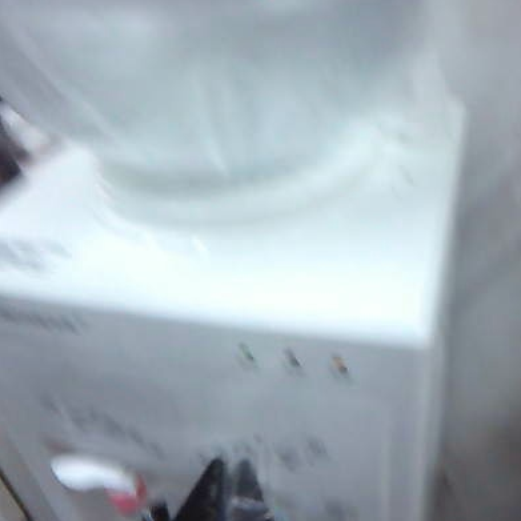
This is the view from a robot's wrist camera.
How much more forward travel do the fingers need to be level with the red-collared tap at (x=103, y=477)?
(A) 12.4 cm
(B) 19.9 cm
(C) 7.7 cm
(B)
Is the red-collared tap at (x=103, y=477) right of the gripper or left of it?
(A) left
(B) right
(A)
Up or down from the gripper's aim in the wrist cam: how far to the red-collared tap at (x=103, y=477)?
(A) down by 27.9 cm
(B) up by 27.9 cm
(A)
